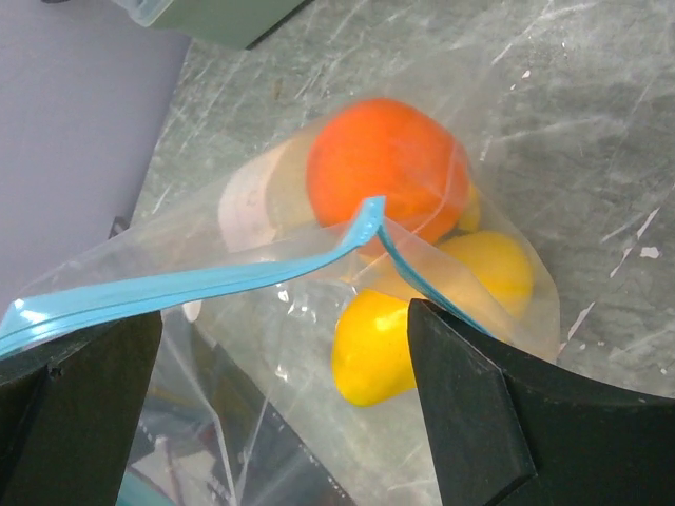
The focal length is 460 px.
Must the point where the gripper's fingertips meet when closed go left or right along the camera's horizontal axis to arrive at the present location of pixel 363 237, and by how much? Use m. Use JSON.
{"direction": "right", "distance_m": 0.024}

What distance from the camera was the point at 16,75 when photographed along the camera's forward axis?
44.6cm

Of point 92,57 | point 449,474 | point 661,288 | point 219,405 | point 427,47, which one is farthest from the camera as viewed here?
point 92,57

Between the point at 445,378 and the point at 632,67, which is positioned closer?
the point at 445,378

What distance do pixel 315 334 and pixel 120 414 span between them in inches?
10.85

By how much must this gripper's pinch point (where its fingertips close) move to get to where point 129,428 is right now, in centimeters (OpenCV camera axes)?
(-3.9, 2.9, -3.0)

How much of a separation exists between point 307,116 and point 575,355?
27.9cm

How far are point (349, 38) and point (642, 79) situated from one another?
0.22 meters

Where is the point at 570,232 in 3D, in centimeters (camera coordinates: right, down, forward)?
(13.3, -1.2, 27.3)

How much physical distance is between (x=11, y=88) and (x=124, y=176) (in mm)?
165

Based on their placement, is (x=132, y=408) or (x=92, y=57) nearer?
(x=132, y=408)

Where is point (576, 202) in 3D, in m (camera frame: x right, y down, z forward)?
(0.136, -0.029, 0.272)

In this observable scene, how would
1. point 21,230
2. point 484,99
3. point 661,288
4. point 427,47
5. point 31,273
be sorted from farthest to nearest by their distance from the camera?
point 31,273, point 21,230, point 427,47, point 484,99, point 661,288

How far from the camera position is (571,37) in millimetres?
280

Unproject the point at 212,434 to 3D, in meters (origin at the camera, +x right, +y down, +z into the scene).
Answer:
(-0.125, 0.182, 0.447)

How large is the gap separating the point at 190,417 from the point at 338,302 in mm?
218

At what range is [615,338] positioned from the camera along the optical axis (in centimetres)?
25.6

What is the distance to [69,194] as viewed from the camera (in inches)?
21.67

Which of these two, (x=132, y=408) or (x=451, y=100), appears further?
(x=451, y=100)

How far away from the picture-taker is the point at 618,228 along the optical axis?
0.850ft

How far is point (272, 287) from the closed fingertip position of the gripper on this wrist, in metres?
0.28

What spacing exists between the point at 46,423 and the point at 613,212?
27.8 centimetres

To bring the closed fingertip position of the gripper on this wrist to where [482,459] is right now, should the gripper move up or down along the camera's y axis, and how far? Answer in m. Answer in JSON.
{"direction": "down", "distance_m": 0.022}

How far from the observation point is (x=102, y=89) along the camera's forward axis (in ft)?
1.68

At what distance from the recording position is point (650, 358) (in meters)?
0.25

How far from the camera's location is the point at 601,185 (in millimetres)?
266

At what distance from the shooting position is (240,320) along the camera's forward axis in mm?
446
